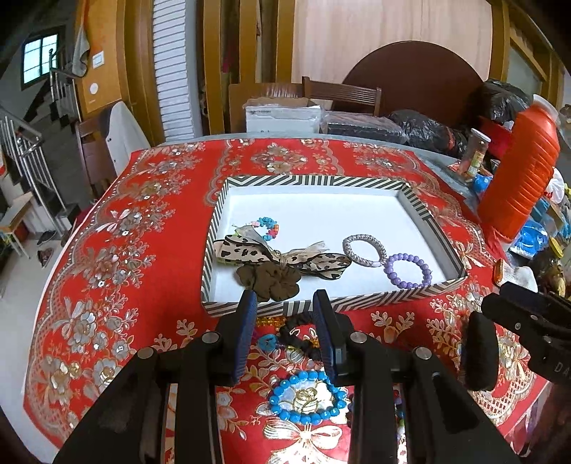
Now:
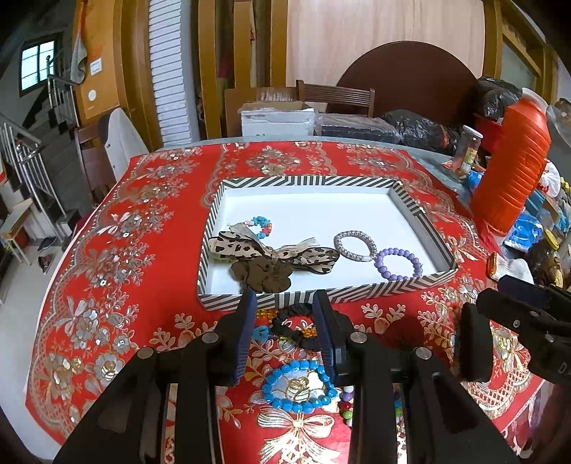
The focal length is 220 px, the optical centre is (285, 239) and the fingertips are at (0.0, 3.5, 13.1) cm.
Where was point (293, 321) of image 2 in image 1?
[301, 330]
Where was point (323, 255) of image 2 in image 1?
[334, 261]
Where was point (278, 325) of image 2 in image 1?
[286, 334]
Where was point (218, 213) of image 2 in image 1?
[222, 212]
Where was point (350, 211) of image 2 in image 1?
[359, 213]
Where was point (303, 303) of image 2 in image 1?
[312, 311]
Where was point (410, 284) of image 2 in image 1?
[420, 292]
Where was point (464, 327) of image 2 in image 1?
[471, 336]
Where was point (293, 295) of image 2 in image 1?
[302, 304]
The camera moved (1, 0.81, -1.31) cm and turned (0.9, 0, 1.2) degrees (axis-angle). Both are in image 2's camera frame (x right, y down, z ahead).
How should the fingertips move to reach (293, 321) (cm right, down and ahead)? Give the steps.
Match in image 1: (301, 330)
Lens distortion: small
With the camera's turn undone = (301, 330) rotated by (-0.9, 0, -1.2) degrees = (303, 334)
Disparity in y = 334 - 321 = 13 px
Pixels from centre = 334 - 239 = 95 px
Depth = (focal length * move down - pixels from centre * move ahead) / disparity = (220 * 0.81 - 95 * (-1.31)) / 13 = (178.2 - (-124.45)) / 13 = 302.65 / 13 = 23.3 cm
Right of the camera ≈ 0.9 cm
Down from the camera ≈ 9.1 cm
From the fingertips = (right, down, depth) - fingertips = (0.9, 9.1, 23.3) - (0.0, 3.5, 13.1) = (0.9, 5.6, 10.2) cm
Would closing now pinch that exact spot? no
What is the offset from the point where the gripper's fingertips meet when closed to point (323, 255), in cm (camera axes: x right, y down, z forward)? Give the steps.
Match in image 1: (334, 261)
Lens distortion: small
With the camera's turn undone = (334, 261) rotated by (-0.9, 0, -1.2) degrees = (335, 263)
Disparity in x = 335 - 323 = 12 px
Pixels from centre = 335 - 285 = 50 px
Depth = (focal length * move right - pixels from centre * move ahead) / disparity = (220 * 1 - 50 * (-1.31)) / 12 = (220 - (-65.5)) / 12 = 285.5 / 12 = 23.8 cm
Right of the camera = (x - centre x) * depth / focal length = (323 - 285) * 23.8 / 220 = 4.1 cm
Down from the camera = (y - centre y) * depth / focal length = (255 - 239) * 23.8 / 220 = 1.7 cm
From the fingertips = (right, down, depth) - fingertips = (4.1, 1.7, 23.8) - (0.0, 3.5, 13.1) = (4.1, -1.8, 10.7) cm
Would closing now pinch that exact spot? no
